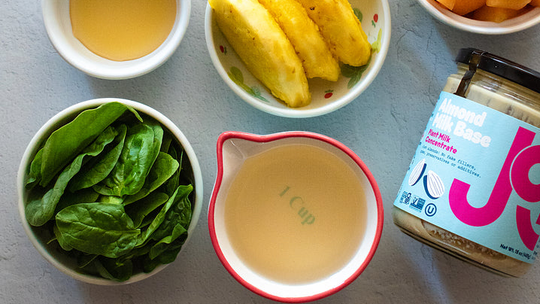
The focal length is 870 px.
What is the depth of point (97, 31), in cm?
52.5
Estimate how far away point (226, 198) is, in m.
0.495
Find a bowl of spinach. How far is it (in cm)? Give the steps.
Location: (109, 191)
Edges: (101, 98), (116, 284)
Size in the image = √((116 - 101)² + (284 - 98)²) = 187 px
Physical size ≈ 10.3 cm
Depth = focal length · physical size / size in the image = 870 · 10.3 / 187 = 47.9 cm
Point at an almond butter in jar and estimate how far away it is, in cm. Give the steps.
Location: (492, 162)
Edges: (454, 255), (531, 70)
Size in the image = √((531 - 454)² + (255 - 70)²) = 200 px
Physical size ≈ 10.9 cm
Depth = focal length · physical size / size in the image = 870 · 10.9 / 200 = 47.4 cm
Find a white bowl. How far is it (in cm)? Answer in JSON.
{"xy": [436, 6], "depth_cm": 50.4}
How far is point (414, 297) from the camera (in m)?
0.540
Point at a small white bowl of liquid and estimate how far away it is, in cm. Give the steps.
Location: (292, 214)
Edges: (217, 150), (362, 269)
Size in the image = √((362 - 217)² + (269 - 150)²) = 188 px
Physical size ≈ 10.8 cm
Depth = focal length · physical size / size in the image = 870 · 10.8 / 188 = 50.0 cm
